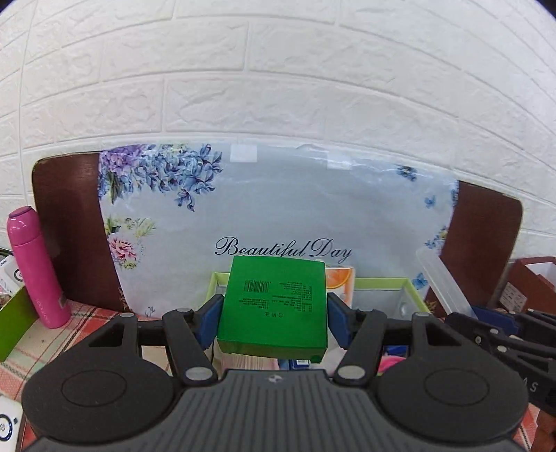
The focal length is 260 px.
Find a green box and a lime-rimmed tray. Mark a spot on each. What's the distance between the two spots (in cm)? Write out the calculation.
Green box: pixel (275, 306), depth ≈ 13.7 cm
Lime-rimmed tray: pixel (382, 282), depth ≈ 33.9 cm
Difference across the image ≈ 15.6 cm
Depth difference = 33.9 − 13.7 = 20.2 cm
Straight-line distance = √(difference across the image² + depth difference²) = √(15.6² + 20.2²) = 25.5 cm
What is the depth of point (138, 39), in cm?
21.8
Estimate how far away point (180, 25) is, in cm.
21.7
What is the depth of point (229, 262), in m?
0.32
